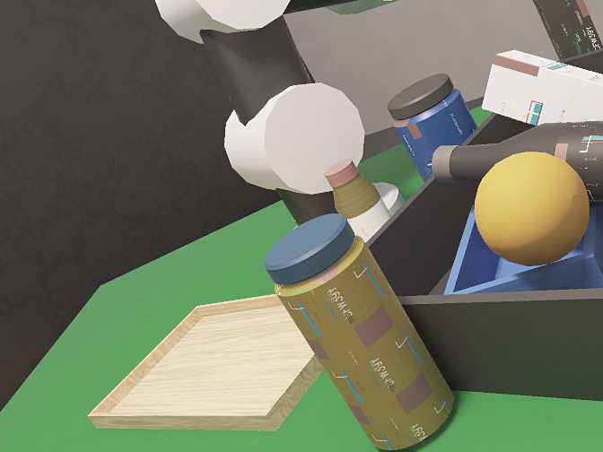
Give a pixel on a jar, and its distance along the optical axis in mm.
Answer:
[359, 332], 495 mm

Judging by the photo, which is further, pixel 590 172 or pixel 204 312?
pixel 204 312

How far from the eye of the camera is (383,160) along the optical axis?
110.7 cm

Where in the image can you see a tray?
(217, 372)

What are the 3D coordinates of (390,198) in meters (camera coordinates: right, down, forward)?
(0.093, -0.029, 0.854)

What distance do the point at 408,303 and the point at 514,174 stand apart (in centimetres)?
10.8

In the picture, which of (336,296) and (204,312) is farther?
(204,312)

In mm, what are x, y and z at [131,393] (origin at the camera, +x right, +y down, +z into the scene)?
(-175, 172, 855)

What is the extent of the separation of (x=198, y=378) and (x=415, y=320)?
0.321 m

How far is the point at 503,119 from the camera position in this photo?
2.576 ft

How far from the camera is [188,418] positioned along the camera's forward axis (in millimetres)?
709

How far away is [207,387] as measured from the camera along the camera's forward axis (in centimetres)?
76.8

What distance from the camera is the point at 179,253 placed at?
1.240m

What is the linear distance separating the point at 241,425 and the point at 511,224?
289 millimetres

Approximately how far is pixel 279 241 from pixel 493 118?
335 millimetres

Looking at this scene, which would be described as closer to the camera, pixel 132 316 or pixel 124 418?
pixel 124 418

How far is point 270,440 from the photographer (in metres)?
0.632

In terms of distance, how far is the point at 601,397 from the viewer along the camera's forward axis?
1.544 ft

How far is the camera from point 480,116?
3.461 feet
